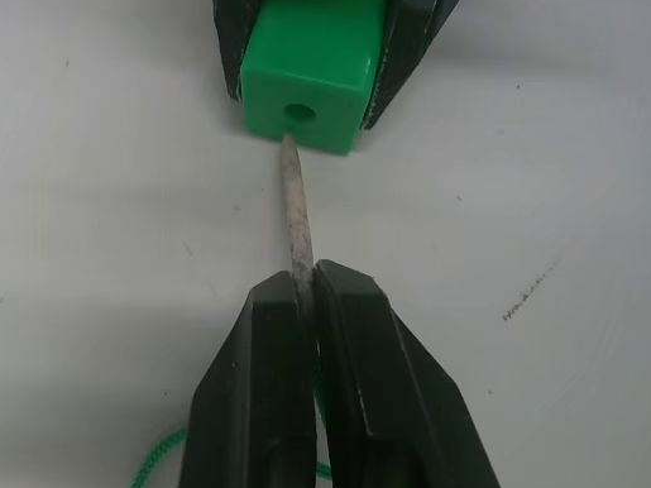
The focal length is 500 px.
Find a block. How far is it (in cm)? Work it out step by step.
Location: (310, 61)
Endpoints: (248, 45), (374, 73)
Size in the image = sqrt((374 - 248)**2 + (73 - 45)**2) = 129 px
Physical size ~ 2.6 cm
Depth = focal length * physical size / size in the image = 500 * 2.6 / 129 = 10.1 cm
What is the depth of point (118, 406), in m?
0.107
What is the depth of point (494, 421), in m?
0.106
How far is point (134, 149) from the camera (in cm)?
12.5
